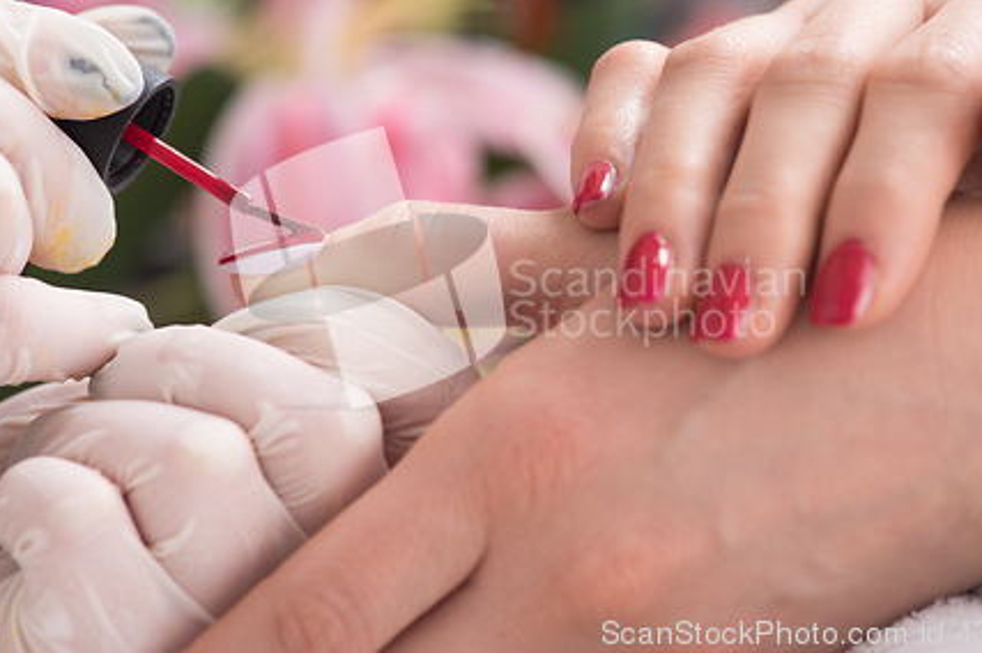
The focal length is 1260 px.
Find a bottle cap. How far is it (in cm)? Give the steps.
Pixel: (116, 125)
Edge pixels: (95, 168), (173, 79)
Size in pixels = sqrt((173 - 95)^2 + (168 - 79)^2) = 118 px
Physical size: about 1.6 cm
Depth = focal length * physical size / size in pixels = 1260 * 1.6 / 118 = 17.1 cm
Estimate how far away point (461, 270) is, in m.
0.19
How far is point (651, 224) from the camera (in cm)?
15.8
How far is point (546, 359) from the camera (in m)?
0.17
